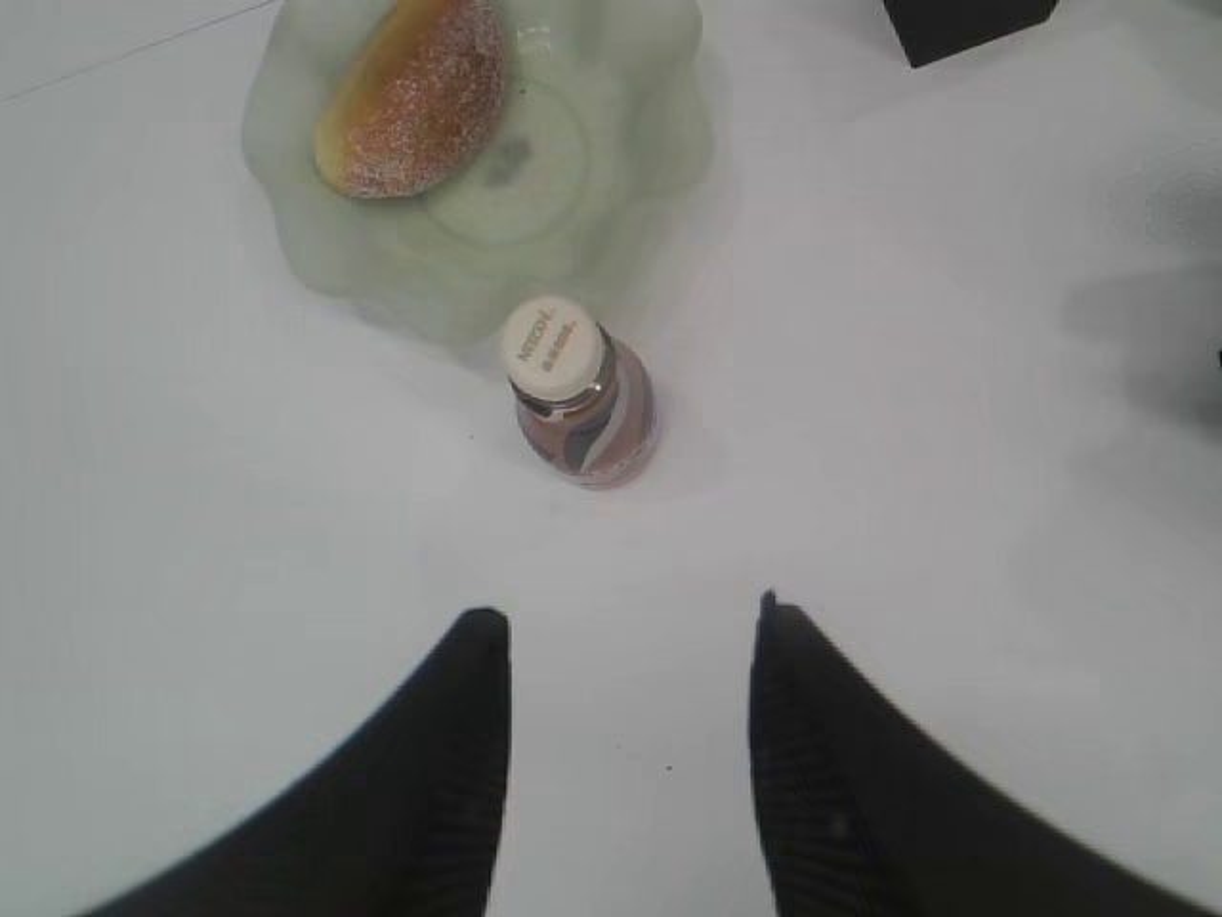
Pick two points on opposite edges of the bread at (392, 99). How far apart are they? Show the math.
Physical size: about 7.9 cm
Endpoints: (331, 99), (501, 99)
Size in pixels = 501 - 331 = 170 px
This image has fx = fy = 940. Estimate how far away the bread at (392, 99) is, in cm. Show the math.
Distance = focal length * physical size / size in pixels = 940 * 7.9 / 170 = 43.7 cm
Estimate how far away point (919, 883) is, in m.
0.065
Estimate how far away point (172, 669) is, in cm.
45.5
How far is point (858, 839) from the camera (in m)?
0.076
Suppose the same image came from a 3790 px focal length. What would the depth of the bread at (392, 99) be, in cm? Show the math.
Distance = focal length * physical size / size in pixels = 3790 * 7.9 / 170 = 176.1 cm
